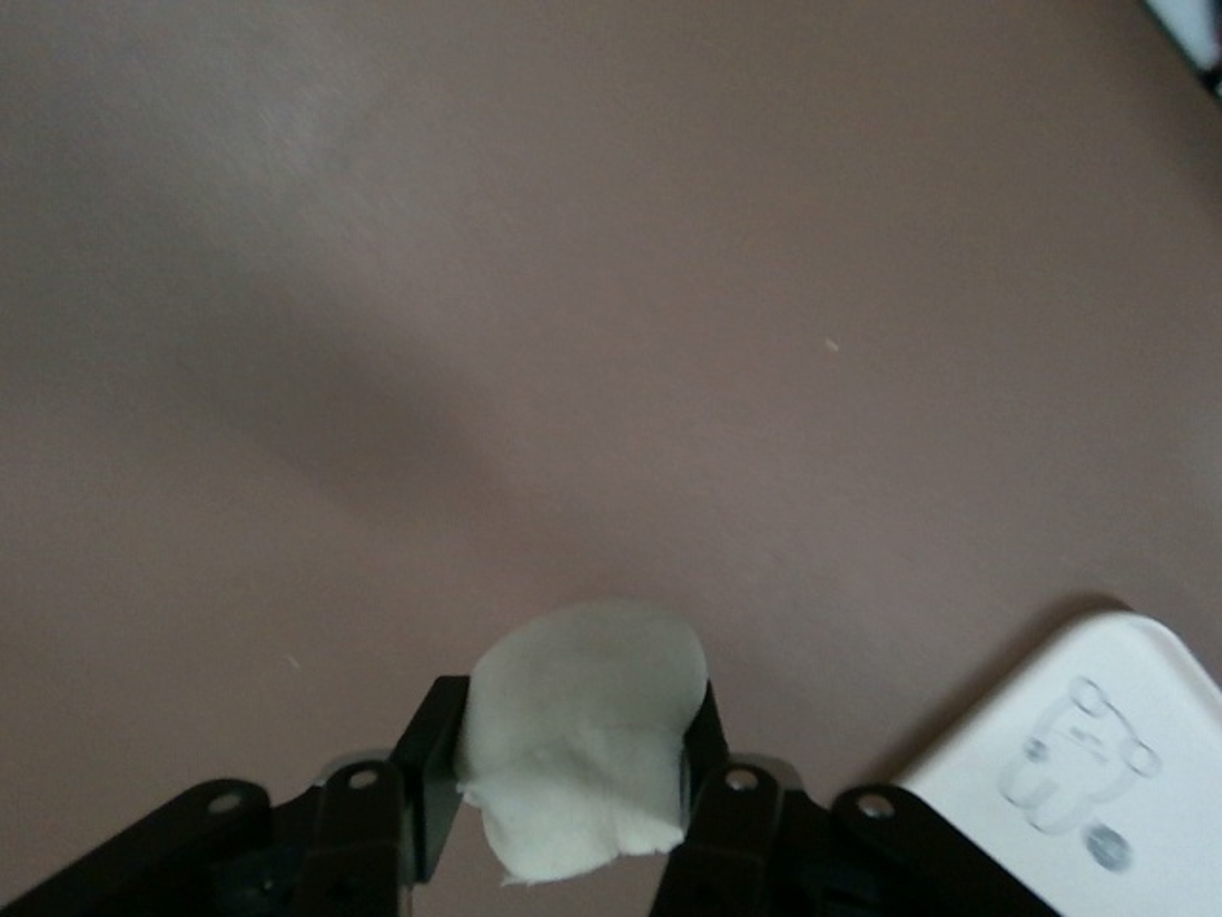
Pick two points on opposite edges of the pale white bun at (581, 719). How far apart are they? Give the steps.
Physical size ≈ 5.2 cm
Edge pixels: (581, 604), (581, 874)
Size in the image = 874 - 604 = 270 px
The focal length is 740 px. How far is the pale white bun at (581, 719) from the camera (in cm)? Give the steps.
Distance = focal length · physical size / size in the image = 740 · 5.2 / 270 = 14.3 cm
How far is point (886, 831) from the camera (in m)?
0.102
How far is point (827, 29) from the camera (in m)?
0.278
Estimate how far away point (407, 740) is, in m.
0.131
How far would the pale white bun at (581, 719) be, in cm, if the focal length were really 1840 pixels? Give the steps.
Distance = focal length · physical size / size in the image = 1840 · 5.2 / 270 = 35.4 cm
